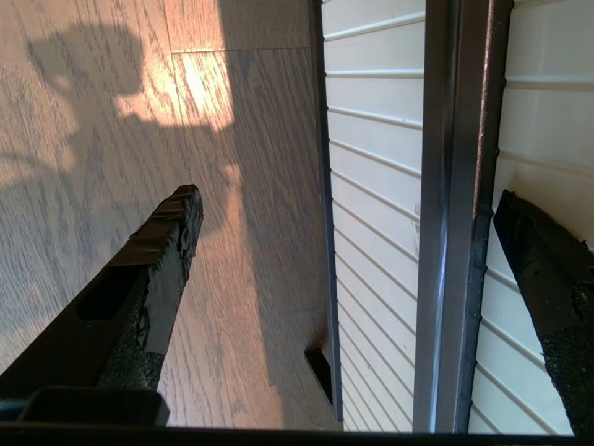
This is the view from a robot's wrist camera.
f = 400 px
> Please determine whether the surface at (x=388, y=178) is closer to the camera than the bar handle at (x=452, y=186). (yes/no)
No.
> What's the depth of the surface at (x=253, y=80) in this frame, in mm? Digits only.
366
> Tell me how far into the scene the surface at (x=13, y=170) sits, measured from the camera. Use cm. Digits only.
33.1
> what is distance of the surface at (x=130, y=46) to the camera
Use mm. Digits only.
328
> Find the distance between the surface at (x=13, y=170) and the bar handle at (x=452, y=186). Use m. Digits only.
0.346
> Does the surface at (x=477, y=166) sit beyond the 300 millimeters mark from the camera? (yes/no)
No.
